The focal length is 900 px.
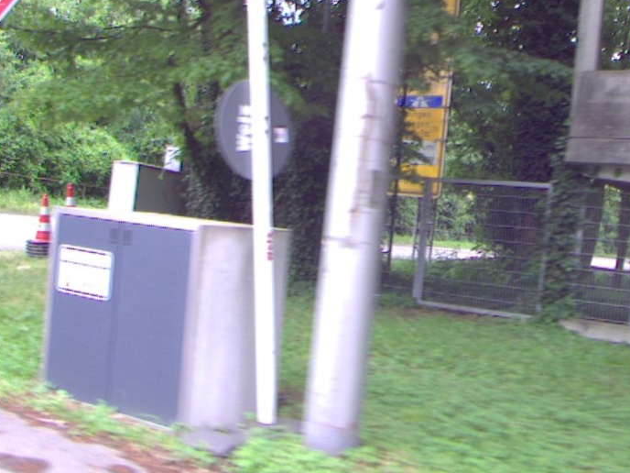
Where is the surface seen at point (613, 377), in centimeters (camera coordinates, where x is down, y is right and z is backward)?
(125, 276, -806)

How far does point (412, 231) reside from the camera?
517 inches

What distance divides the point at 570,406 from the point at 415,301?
6.37m

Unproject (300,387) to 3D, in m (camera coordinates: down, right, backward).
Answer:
(1.12, -0.09, -6.99)

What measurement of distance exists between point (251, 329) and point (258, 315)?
3.9 inches

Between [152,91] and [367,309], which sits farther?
[152,91]

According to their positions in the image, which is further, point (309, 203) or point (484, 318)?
point (309, 203)

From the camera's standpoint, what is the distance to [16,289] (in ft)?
34.8

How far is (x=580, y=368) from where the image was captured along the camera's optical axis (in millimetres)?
8262

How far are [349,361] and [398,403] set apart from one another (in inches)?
61.9

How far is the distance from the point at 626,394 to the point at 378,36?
3.86m

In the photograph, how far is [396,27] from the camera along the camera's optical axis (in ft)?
16.8

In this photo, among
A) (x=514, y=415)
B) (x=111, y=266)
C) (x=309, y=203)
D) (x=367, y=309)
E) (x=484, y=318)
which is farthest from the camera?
(x=309, y=203)

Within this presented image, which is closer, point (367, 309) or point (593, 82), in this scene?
point (367, 309)

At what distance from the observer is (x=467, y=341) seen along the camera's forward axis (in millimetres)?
9982

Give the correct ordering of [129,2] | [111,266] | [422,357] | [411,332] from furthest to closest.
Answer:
[129,2] > [411,332] > [422,357] > [111,266]

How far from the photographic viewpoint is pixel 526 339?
10.7 meters

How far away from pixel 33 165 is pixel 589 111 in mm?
31508

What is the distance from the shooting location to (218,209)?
14.9 meters

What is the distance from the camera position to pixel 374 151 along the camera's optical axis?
5.07 m

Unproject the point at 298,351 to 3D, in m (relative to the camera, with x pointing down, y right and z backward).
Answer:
(1.02, -0.12, -8.36)

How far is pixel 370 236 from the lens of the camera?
5087 mm

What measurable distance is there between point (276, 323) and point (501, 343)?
189 inches
